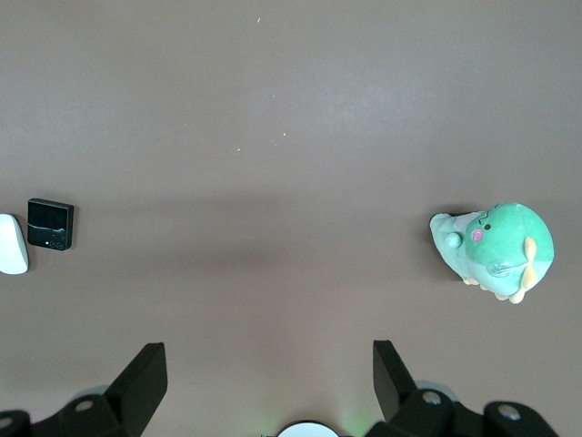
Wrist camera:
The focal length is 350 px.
Query: Would the black phone be too wide for fingers opened to 10 cm?
1. Yes
2. No
Result: 2
Query: Where the black phone at 49,218 currently is, that's where the white mouse at 13,246 should go; what's the move in the camera's left/right, up/down and forward/back directions?
1. right 7.4 cm; down 5.0 cm; back 1.2 cm
2. left 7.4 cm; down 5.0 cm; back 1.2 cm
3. right 7.4 cm; up 5.0 cm; back 1.2 cm
4. left 7.4 cm; up 5.0 cm; back 1.2 cm
Result: 3
